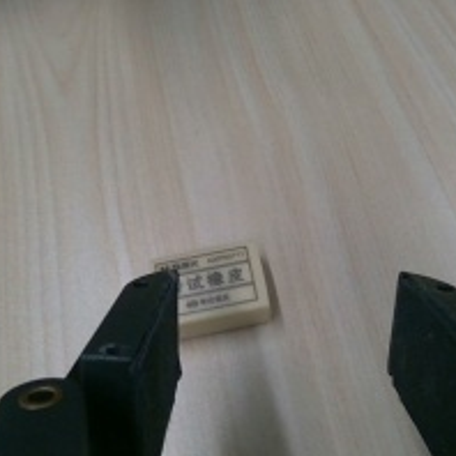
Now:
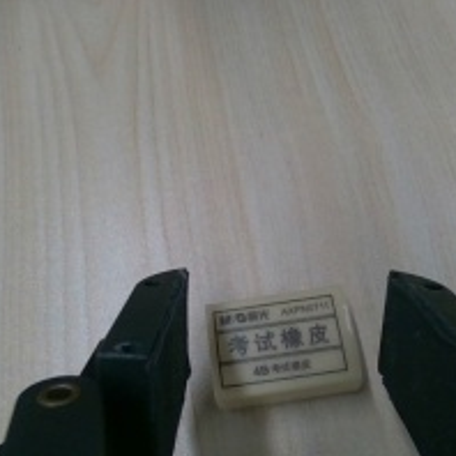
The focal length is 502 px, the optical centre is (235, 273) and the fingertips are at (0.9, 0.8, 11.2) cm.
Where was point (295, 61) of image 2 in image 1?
[225, 74]
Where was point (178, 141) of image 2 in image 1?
[130, 141]
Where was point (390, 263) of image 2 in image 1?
[298, 225]
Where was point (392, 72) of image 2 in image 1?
[302, 79]
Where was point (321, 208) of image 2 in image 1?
[244, 186]
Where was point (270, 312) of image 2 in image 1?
[199, 262]
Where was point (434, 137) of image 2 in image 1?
[334, 127]
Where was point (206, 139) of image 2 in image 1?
[153, 138]
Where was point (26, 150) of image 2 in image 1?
[6, 155]
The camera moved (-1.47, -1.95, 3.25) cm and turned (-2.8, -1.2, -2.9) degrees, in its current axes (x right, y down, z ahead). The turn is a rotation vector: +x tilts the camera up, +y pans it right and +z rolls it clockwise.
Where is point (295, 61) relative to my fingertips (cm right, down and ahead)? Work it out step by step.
Same point in image 1: (225, 74)
Lens distortion: small
Corrected for the turn = (225, 74) rotated by (2.8, 1.2, 2.9) degrees = (246, 45)
Disparity in x = 246 - 295 = -49 px
Pixels from centre = 246 - 235 = 11 px
Depth = (focal length × move right - pixels from centre × move ahead) / disparity = (502 × (-1.47) - 11 × 3.25) / (-49) = (-737.94 - 35.75) / (-49) = -773.69 / (-49) = 15.8 cm
Right of the camera = (x - centre x) × depth / focal length = (295 - 235) × 15.8 / 502 = 1.9 cm
Down from the camera = (y - centre y) × depth / focal length = (61 - 273) × 15.8 / 502 = -6.7 cm
From the fingertips = (right, down, depth) - fingertips = (1.9, -6.7, 15.8) - (0.9, 0.8, 11.2) = (1.0, -7.5, 4.6) cm
Would the fingertips close on that exact spot? no
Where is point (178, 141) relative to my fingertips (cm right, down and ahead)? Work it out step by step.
Same point in image 1: (130, 141)
Lens distortion: small
Corrected for the turn = (130, 141) rotated by (2.8, 1.2, 2.9) degrees = (147, 110)
Disparity in x = 147 - 178 = -31 px
Pixels from centre = 147 - 235 = -88 px
Depth = (focal length × move right - pixels from centre × move ahead) / disparity = (502 × (-1.47) - (-88) × 3.25) / (-31) = (-737.94 - (-286)) / (-31) = -451.94 / (-31) = 14.6 cm
Right of the camera = (x - centre x) × depth / focal length = (178 - 235) × 14.6 / 502 = -1.7 cm
Down from the camera = (y - centre y) × depth / focal length = (141 - 273) × 14.6 / 502 = -3.8 cm
From the fingertips = (right, down, depth) - fingertips = (-1.7, -3.8, 14.6) - (0.9, 0.8, 11.2) = (-2.6, -4.6, 3.4) cm
Would the fingertips close on that exact spot? no
